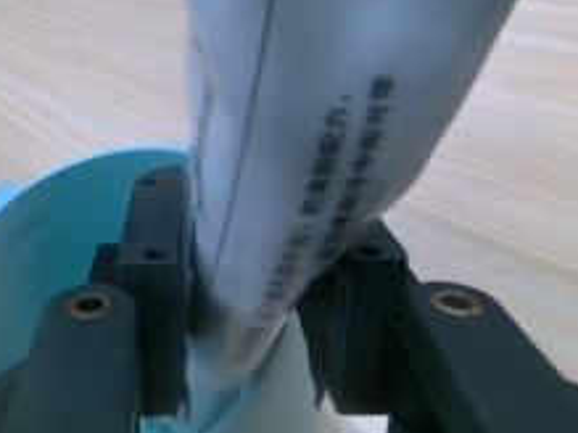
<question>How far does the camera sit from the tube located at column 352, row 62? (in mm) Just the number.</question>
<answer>48</answer>
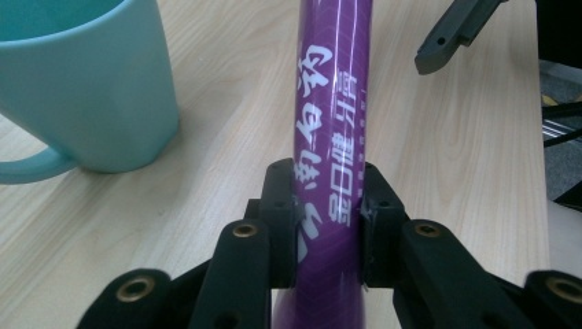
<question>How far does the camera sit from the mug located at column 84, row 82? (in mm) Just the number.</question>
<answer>116</answer>
